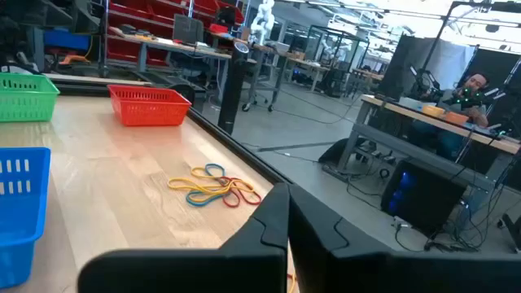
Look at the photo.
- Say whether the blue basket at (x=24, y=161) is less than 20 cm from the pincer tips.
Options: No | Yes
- No
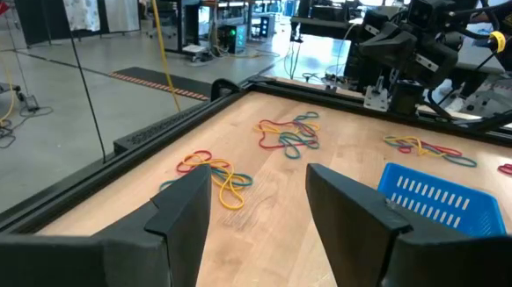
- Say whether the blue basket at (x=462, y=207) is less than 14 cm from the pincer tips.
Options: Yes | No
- No
